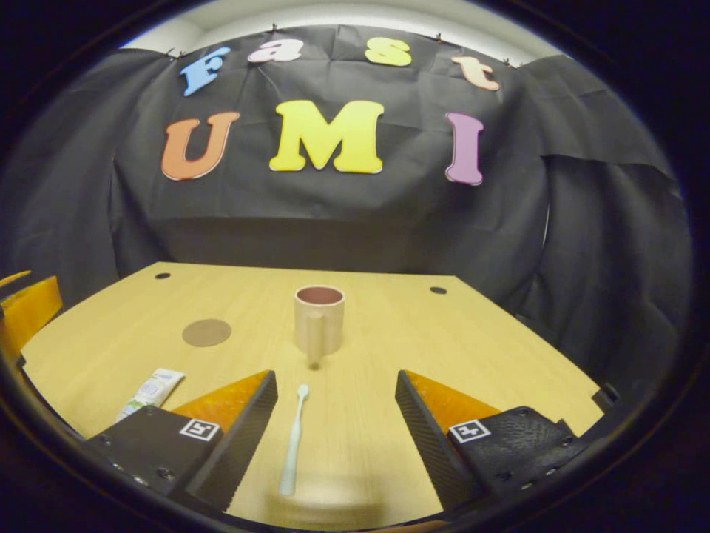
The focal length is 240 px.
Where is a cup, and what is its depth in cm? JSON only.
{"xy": [319, 319], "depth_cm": 29.4}
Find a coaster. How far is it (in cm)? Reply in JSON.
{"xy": [205, 332], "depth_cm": 36.3}
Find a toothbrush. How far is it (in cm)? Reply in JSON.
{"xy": [293, 440], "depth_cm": 18.3}
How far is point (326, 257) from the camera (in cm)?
75.8
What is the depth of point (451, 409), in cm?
8.8
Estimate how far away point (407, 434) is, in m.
0.199
